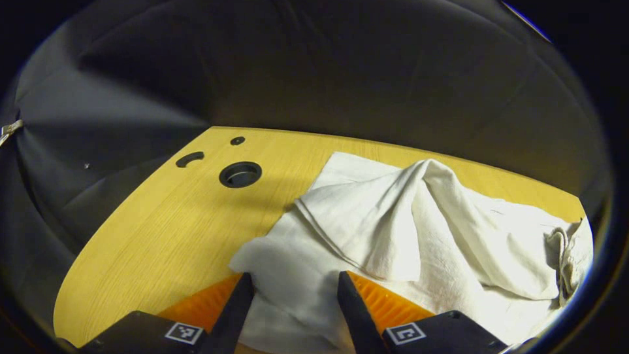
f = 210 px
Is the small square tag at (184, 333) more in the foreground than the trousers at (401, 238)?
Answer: yep
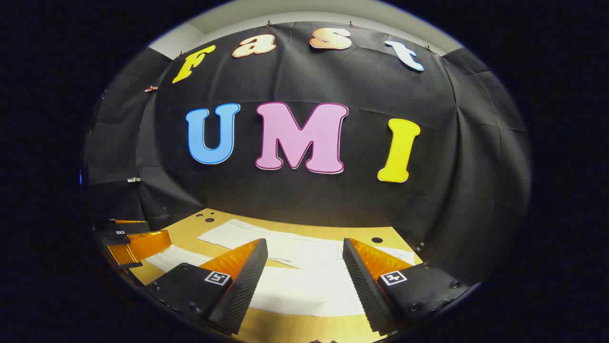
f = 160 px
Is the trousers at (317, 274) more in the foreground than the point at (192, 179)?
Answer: yep
